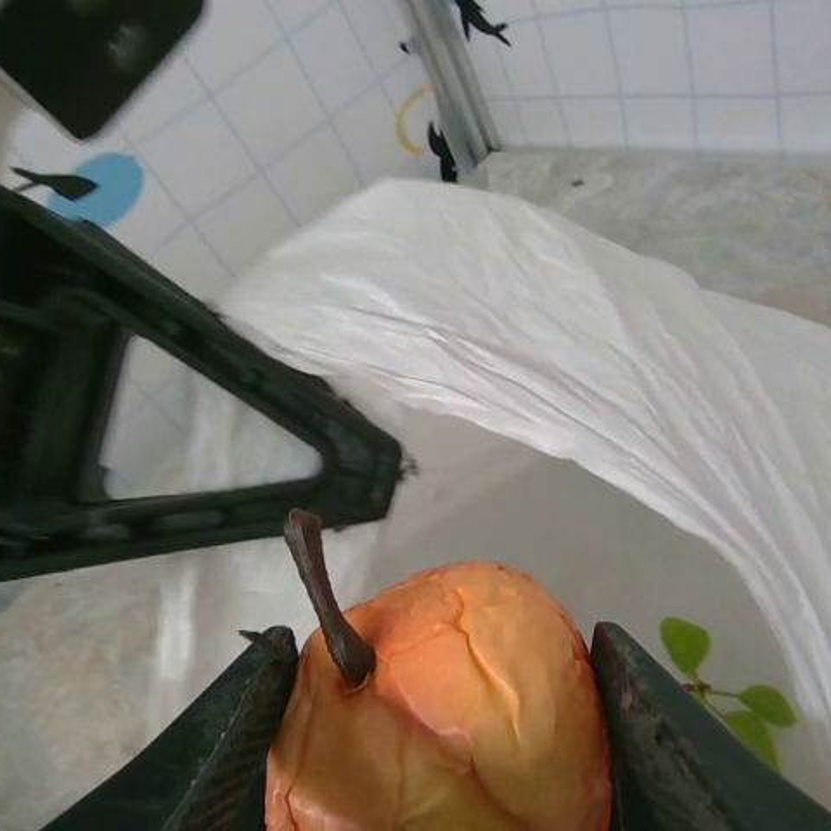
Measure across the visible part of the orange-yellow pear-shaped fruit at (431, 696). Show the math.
Physical size ≈ 3.8 cm
Edges: (291, 696), (598, 696)
Size in the image = 598 - 291 = 307 px
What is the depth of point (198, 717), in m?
0.068
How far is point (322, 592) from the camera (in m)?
0.078
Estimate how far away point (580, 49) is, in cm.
61.9
